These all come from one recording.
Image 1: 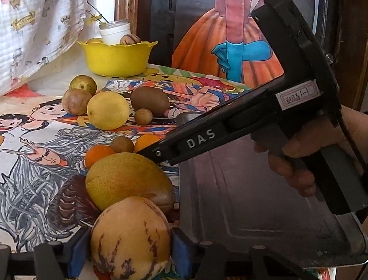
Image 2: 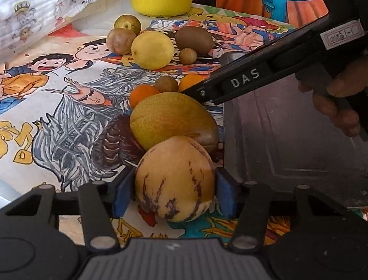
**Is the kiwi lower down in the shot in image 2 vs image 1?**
no

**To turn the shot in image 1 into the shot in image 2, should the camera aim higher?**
no

